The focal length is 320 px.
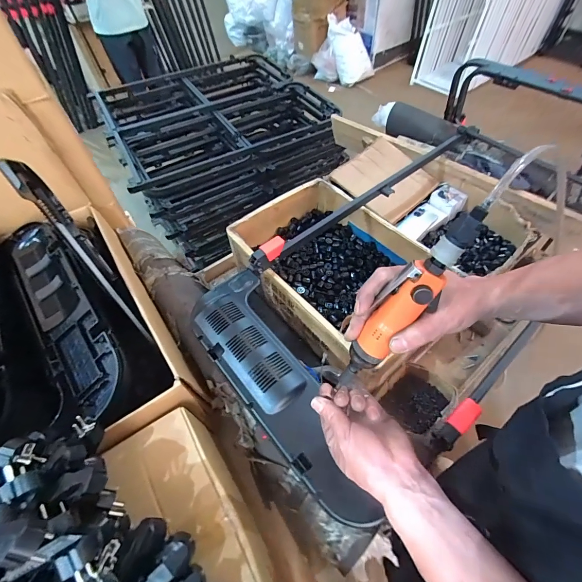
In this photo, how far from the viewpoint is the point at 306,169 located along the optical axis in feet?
5.588

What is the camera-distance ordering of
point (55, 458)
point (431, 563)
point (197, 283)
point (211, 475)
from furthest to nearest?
1. point (197, 283)
2. point (211, 475)
3. point (55, 458)
4. point (431, 563)

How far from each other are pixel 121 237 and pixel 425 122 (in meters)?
1.044

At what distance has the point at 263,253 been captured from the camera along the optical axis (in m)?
0.700

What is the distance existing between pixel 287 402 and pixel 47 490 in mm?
305

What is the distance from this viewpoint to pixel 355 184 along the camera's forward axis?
1016 millimetres

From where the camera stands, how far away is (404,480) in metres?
0.364

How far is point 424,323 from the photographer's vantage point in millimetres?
331

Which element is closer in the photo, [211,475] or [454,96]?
[211,475]

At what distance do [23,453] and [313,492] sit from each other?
35.3cm

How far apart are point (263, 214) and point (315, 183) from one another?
0.188 meters

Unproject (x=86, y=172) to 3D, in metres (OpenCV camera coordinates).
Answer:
(-0.468, -0.275, 0.754)

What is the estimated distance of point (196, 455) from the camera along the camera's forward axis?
48.6 cm

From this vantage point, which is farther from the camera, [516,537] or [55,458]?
[55,458]

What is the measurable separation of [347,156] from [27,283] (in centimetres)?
152.2

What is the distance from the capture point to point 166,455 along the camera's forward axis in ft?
1.616

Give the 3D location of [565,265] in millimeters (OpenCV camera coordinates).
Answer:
(334, -31, 378)

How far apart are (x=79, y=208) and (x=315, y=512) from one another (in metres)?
0.785

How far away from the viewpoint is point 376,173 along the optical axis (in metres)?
1.035

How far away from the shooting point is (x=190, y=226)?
1538 mm

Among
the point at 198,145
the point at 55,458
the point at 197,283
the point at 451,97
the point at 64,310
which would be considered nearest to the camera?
the point at 55,458

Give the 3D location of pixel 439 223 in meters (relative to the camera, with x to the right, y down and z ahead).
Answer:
(0.454, -0.207, 0.957)

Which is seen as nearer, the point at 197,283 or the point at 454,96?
the point at 197,283
